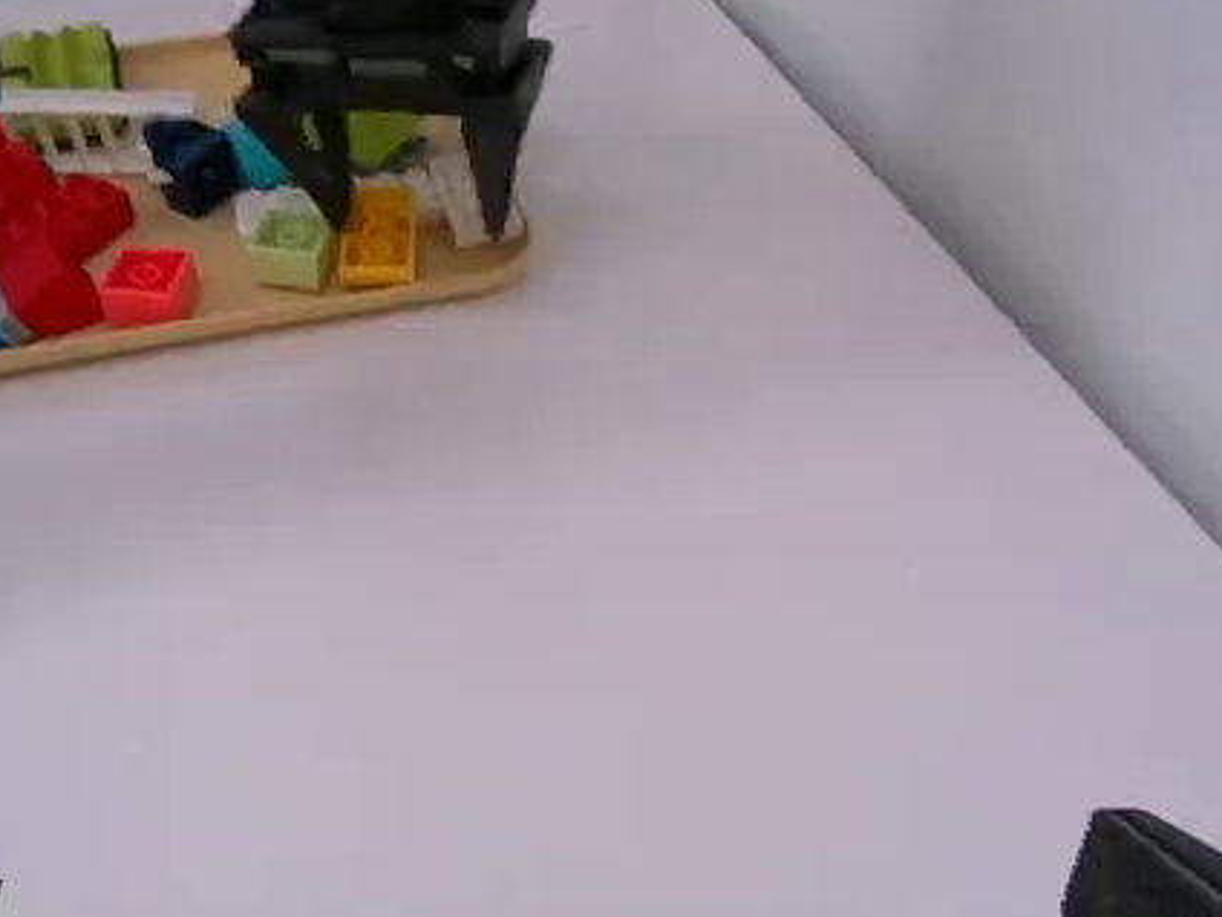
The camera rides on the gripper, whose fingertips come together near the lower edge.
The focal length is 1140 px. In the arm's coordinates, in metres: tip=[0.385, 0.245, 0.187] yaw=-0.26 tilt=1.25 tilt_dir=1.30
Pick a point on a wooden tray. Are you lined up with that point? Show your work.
Wooden tray: at (341, 312)
Where the gripper would land if it went straight down: below the image
Gap right in the image ≈ -0.081 m
Gap up in the image ≈ 0.359 m
Image right, in the arm's axes = (cos(yaw), sin(yaw)) = (cos(-0.26), sin(-0.26)) = (0.966, -0.257)
Image up, in the arm's axes = (-sin(yaw), cos(yaw)) = (0.257, 0.966)
Move = gap right × image right + gap up × image up = -0.081 × (0.966, -0.257) + 0.359 × (0.257, 0.966) = (0.014, 0.368) m
Target = tip + move = (0.385, 0.245) + (0.014, 0.368) = (0.399, 0.613) m
Distance to move = √(0.014² + 0.368²) = 0.368 m
Lined up (within 0.02 m)? 0.368 ≥ 0.02, so no
